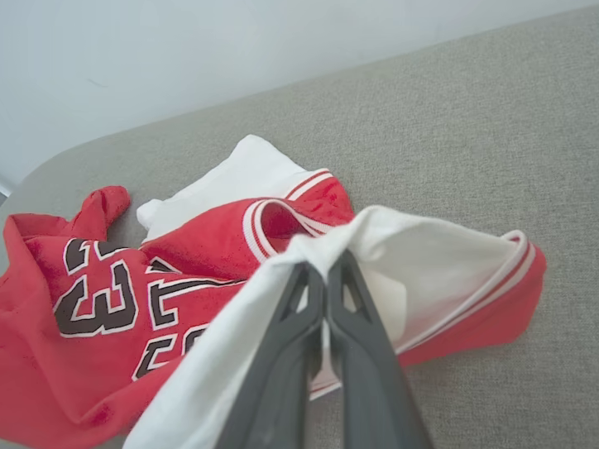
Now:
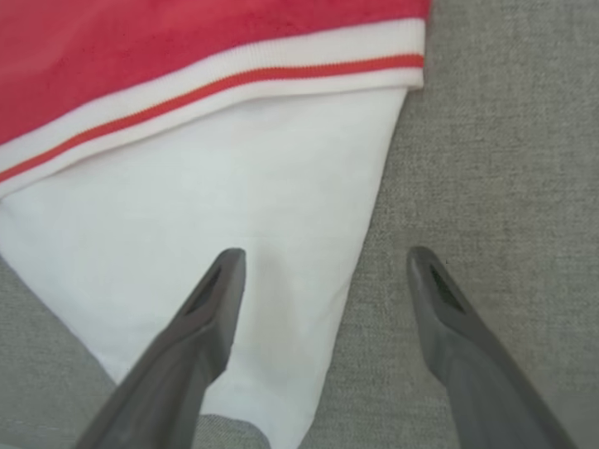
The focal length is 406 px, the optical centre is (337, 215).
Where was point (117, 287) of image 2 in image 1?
out of view
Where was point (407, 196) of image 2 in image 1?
out of view
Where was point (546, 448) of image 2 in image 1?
on the gripper
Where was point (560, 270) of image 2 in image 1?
out of view
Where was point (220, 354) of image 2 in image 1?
on the gripper
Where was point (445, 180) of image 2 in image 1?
out of view
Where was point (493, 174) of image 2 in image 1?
out of view
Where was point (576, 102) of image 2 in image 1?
out of view
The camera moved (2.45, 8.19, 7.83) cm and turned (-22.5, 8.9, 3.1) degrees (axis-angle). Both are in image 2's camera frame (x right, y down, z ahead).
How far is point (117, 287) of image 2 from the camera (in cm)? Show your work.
Match in image 1: out of view, so can't triangulate
Estimated depth ≈ 12.7 cm
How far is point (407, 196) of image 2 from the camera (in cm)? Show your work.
Match in image 1: out of view, so can't triangulate
Estimated depth ≈ 10.8 cm
